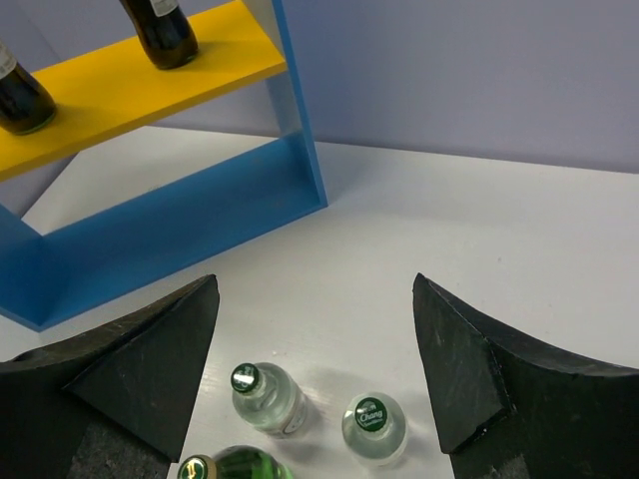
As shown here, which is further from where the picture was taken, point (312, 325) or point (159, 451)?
point (312, 325)

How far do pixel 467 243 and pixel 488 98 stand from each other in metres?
0.23

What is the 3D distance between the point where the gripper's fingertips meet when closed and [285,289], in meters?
0.46

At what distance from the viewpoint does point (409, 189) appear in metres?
0.67

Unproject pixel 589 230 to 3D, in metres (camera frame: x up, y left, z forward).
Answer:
(0.011, -0.391, 0.579)

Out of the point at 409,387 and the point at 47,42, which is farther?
the point at 47,42

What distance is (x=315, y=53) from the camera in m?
0.63

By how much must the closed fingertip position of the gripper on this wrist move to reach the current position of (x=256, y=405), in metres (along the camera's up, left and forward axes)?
(-0.142, 0.063, 0.222)

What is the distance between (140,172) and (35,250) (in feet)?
0.79

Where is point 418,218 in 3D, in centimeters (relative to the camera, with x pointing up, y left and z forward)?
(3.2, -14.8, 63.6)

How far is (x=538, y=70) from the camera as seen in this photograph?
54.9 centimetres

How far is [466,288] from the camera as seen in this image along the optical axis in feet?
1.82

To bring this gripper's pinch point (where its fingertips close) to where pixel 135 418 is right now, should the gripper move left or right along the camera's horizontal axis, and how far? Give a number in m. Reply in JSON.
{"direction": "left", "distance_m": 0.038}

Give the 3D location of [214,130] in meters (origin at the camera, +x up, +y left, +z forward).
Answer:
(0.235, 0.249, 0.857)

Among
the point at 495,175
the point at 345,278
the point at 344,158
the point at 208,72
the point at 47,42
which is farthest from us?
the point at 47,42

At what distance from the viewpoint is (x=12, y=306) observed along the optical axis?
1.875 ft

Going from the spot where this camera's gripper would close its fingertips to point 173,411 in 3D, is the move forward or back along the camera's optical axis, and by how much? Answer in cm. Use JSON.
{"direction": "back", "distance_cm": 4.2}

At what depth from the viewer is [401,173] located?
2.284 ft

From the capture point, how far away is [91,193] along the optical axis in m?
0.79

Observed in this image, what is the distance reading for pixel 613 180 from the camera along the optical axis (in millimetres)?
624

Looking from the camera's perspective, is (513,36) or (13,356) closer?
(513,36)

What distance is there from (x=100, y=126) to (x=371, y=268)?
399mm

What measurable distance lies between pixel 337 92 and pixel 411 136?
154mm

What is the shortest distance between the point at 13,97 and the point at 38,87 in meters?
0.03

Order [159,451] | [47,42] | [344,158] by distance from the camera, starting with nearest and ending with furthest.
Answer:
[159,451], [344,158], [47,42]

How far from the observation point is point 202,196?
72.6 cm

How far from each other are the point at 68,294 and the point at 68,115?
1.070ft
